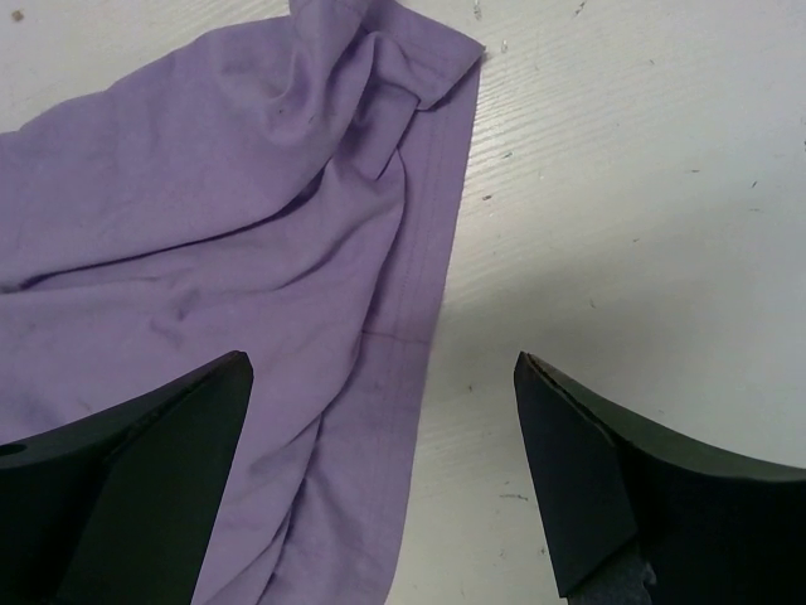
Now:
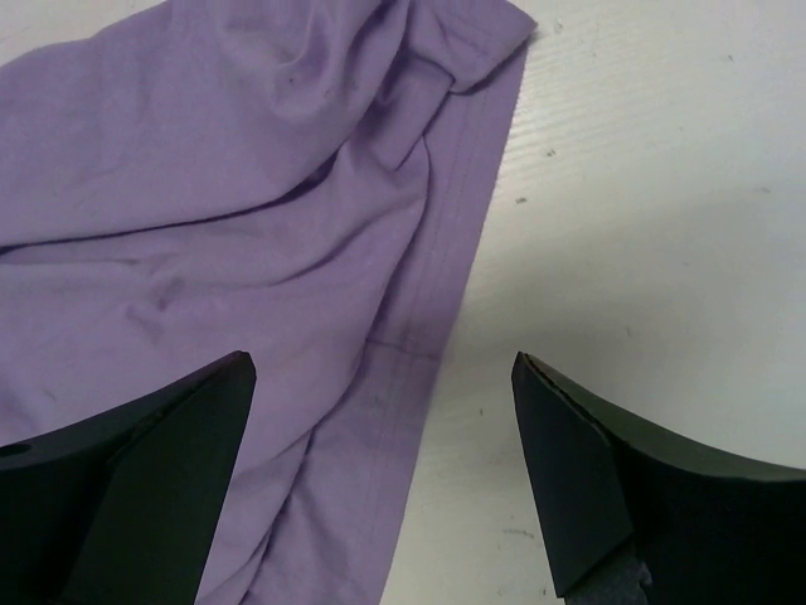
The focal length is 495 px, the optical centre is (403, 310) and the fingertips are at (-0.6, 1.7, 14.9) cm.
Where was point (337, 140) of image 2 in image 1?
[323, 159]
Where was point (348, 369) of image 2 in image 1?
[348, 359]
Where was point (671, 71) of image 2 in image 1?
[604, 76]
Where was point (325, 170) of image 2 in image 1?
[315, 185]
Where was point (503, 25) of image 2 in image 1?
[456, 50]
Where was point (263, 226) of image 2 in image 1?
[265, 238]
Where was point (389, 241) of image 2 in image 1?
[375, 242]
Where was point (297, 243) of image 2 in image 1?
[296, 250]
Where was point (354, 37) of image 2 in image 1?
[331, 71]
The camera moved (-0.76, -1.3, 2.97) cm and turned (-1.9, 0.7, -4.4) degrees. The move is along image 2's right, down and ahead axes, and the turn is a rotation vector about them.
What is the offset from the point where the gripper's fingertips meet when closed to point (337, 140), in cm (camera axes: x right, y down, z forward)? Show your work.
Same point in image 1: (323, 159)
Lens distortion: small
Without the rotation = (323, 159) rotated by (1.9, -0.7, 4.4) degrees = (328, 135)
Shift in x = 328 - 337 = -9 px, too small to triangulate
Depth by eye ≈ 18.5 cm
Right of the camera = (x - centre x) * depth / focal length = (337 - 403) * 18.5 / 495 = -2.5 cm
Down from the camera = (y - centre y) * depth / focal length = (140 - 310) * 18.5 / 495 = -6.4 cm
Offset = (right, down, depth) - fingertips = (-2.5, -6.4, 18.5) - (-0.6, 1.7, 14.9) = (-1.9, -8.1, 3.6) cm
Would closing now pinch that exact spot? no
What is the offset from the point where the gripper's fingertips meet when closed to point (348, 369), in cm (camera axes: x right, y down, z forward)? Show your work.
Same point in image 1: (348, 359)
Lens distortion: small
Without the rotation = (348, 359) rotated by (1.9, -0.7, 4.4) degrees = (339, 338)
Shift in y = 338 - 369 = -31 px
Pixels from centre = 338 - 310 = 28 px
Depth = (focal length * move down - pixels from centre * move ahead) / shift = (495 * (-1.3) - 28 * 2.97) / (-31) = (-643.5 - 83.16) / (-31) = -726.66 / (-31) = 23.4 cm
Right of the camera = (x - centre x) * depth / focal length = (348 - 403) * 23.4 / 495 = -2.6 cm
Down from the camera = (y - centre y) * depth / focal length = (369 - 310) * 23.4 / 495 = 2.8 cm
Offset = (right, down, depth) - fingertips = (-2.6, 2.8, 23.4) - (-0.6, 1.7, 14.9) = (-2.0, 1.1, 8.5) cm
Would closing now pinch that exact spot? no
